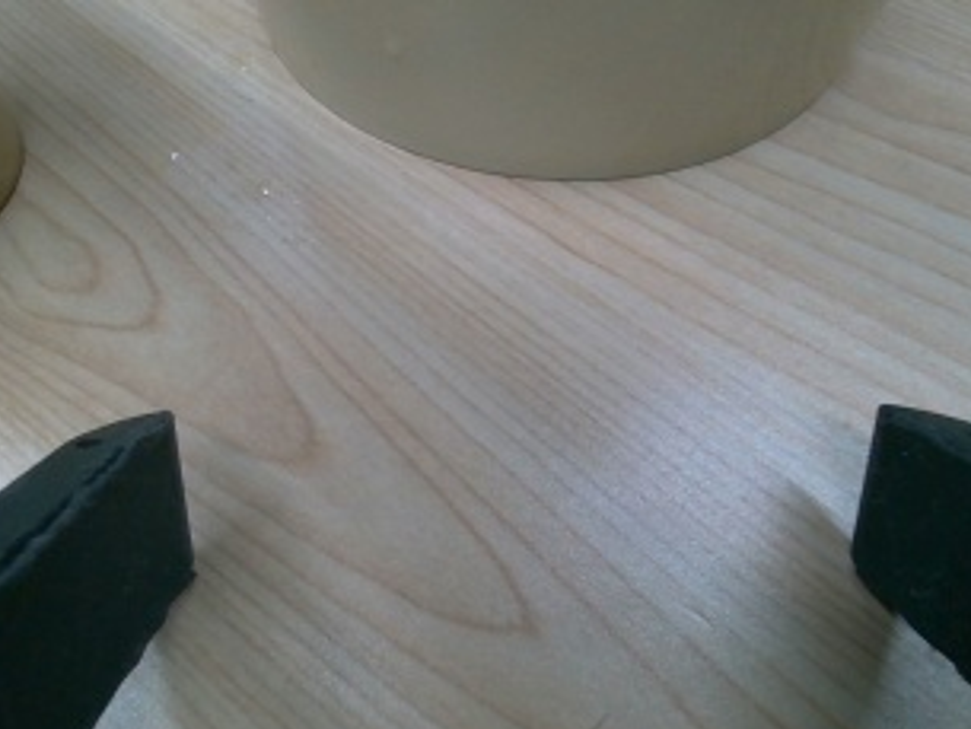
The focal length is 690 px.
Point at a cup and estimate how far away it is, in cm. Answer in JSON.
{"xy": [539, 87], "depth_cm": 10.9}
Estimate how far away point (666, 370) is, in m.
0.109
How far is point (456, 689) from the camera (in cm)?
8.8
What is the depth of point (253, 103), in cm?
13.6
